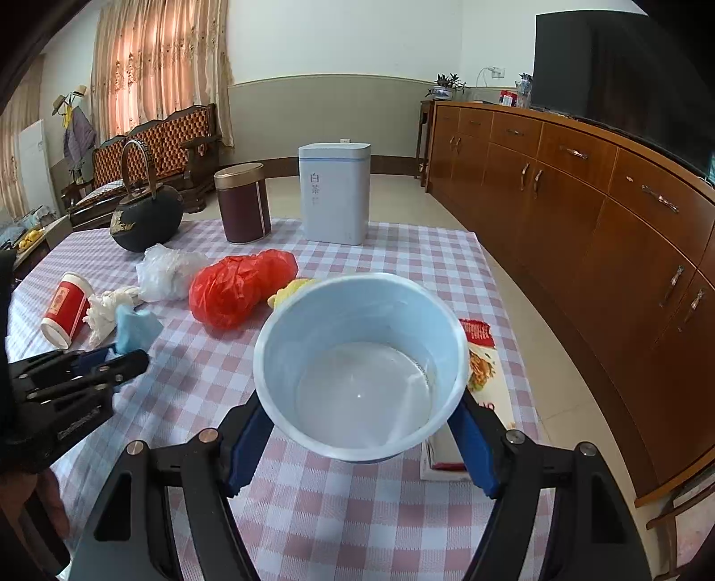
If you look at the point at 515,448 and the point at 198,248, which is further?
the point at 198,248

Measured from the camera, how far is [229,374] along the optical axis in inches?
7.48

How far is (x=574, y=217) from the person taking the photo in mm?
683

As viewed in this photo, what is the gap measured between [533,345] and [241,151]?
2.633 metres

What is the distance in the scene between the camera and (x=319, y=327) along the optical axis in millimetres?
131

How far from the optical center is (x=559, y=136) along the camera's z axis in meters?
0.641

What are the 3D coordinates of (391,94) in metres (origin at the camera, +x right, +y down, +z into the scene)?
(0.272, -1.860, 1.852)

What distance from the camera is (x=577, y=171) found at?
2.022ft

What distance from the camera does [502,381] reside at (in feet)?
0.490

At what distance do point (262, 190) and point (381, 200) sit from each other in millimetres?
1617

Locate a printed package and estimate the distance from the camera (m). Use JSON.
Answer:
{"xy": [483, 371], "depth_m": 0.156}

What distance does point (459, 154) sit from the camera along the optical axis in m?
1.411

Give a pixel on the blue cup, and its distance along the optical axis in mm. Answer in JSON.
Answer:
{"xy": [362, 362], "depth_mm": 136}

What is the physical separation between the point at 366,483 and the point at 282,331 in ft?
0.329

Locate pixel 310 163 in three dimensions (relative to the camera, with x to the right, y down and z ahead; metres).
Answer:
(-0.058, -0.168, 0.285)

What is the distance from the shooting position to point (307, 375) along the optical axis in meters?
0.131

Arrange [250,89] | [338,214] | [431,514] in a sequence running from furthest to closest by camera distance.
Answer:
[250,89] > [338,214] > [431,514]

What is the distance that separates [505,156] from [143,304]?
4.515 ft

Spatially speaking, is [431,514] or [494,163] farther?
[494,163]

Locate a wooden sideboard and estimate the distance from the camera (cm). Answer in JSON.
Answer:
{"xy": [581, 188], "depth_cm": 62.1}
